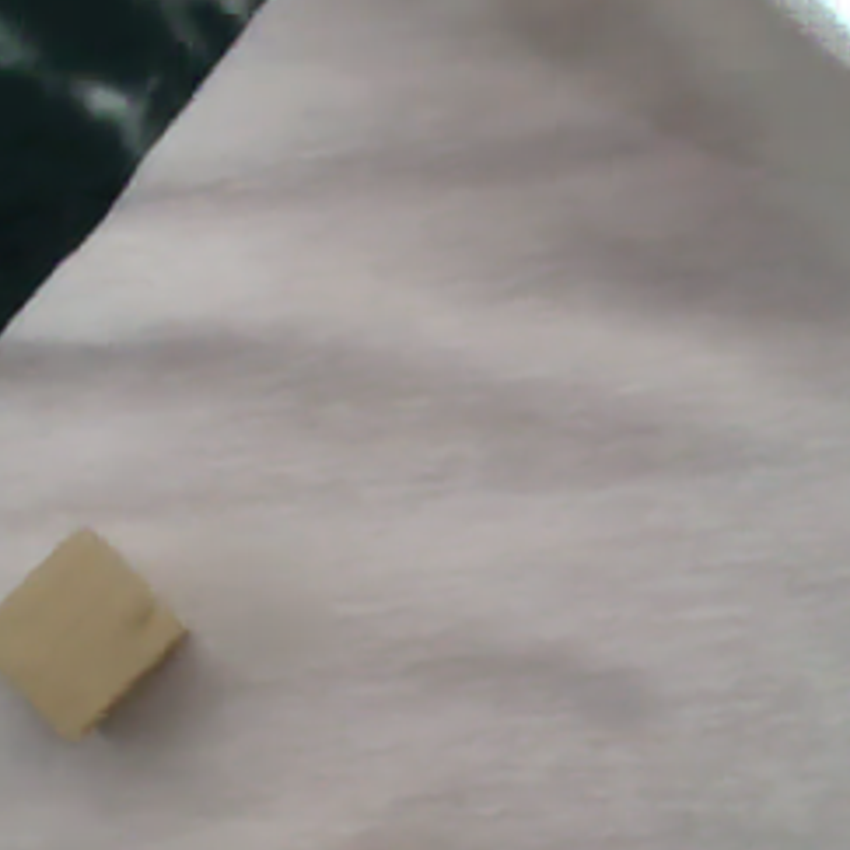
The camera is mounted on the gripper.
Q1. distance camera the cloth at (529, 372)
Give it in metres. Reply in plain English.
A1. The cloth at (529, 372) appears at a camera distance of 0.334 metres.

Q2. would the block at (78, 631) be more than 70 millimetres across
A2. nope

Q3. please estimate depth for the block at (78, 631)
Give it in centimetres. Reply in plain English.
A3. Along the camera's viewing axis, the block at (78, 631) is 30.7 centimetres out.

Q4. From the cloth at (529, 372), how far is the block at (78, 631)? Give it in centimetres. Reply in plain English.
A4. The 3D distance between the cloth at (529, 372) and the block at (78, 631) comes to 10.9 centimetres.

